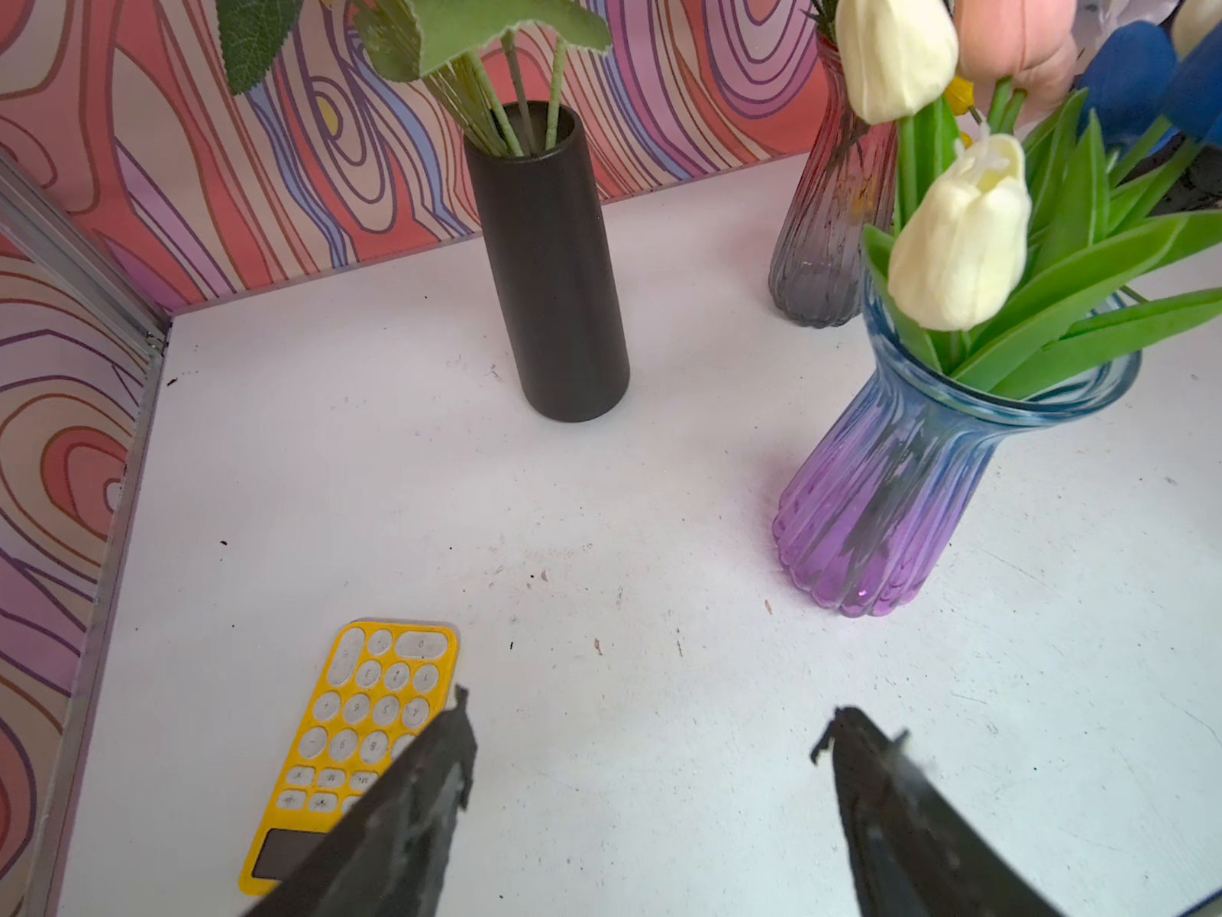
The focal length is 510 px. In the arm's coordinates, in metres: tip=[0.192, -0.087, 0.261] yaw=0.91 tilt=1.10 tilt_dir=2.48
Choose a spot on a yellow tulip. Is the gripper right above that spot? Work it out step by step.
Yellow tulip: at (955, 269)
Spot straight below the gripper: (647, 813)
Error right in the image ~ 0.081 m
Error up in the image ~ 0.098 m
Image right, in the arm's axes = (cos(yaw), sin(yaw)) = (cos(0.91), sin(0.91)) = (0.614, 0.790)
Image up, in the arm's axes = (-sin(yaw), cos(yaw)) = (-0.790, 0.614)
Move = error right * image right + error up * image up = 0.081 * (0.614, 0.790) + 0.098 * (-0.790, 0.614) = (-0.028, 0.124) m
Target = tip + move = (0.192, -0.087) + (-0.028, 0.124) = (0.164, 0.037) m
Distance to move = sqrt((-0.028)**2 + 0.124**2) = 0.127 m
Lined up (within 0.02 m)? 0.127 >= 0.02, so no
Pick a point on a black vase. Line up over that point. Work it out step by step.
Black vase: at (538, 202)
Spot straight below the gripper: (647, 813)
Error right in the image ~ -0.062 m
Error up in the image ~ 0.272 m
Image right, in the arm's axes = (cos(yaw), sin(yaw)) = (cos(0.91), sin(0.91)) = (0.614, 0.790)
Image up, in the arm's axes = (-sin(yaw), cos(yaw)) = (-0.790, 0.614)
Move = error right * image right + error up * image up = -0.062 * (0.614, 0.790) + 0.272 * (-0.790, 0.614) = (-0.253, 0.118) m
Target = tip + move = (0.192, -0.087) + (-0.253, 0.118) = (-0.061, 0.031) m
Distance to move = sqrt((-0.253)**2 + 0.118**2) = 0.279 m
Lined up to begin with (within 0.02 m)? 0.279 >= 0.02, so no
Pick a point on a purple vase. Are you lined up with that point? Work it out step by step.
Purple vase: at (874, 501)
Spot straight below the gripper: (647, 813)
Error right in the image ~ 0.119 m
Error up in the image ~ 0.121 m
Image right, in the arm's axes = (cos(yaw), sin(yaw)) = (cos(0.91), sin(0.91)) = (0.614, 0.790)
Image up, in the arm's axes = (-sin(yaw), cos(yaw)) = (-0.790, 0.614)
Move = error right * image right + error up * image up = 0.119 * (0.614, 0.790) + 0.121 * (-0.790, 0.614) = (-0.023, 0.168) m
Target = tip + move = (0.192, -0.087) + (-0.023, 0.168) = (0.169, 0.081) m
Distance to move = sqrt((-0.023)**2 + 0.168**2) = 0.170 m
Lined up (within 0.02 m)? 0.170 >= 0.02, so no
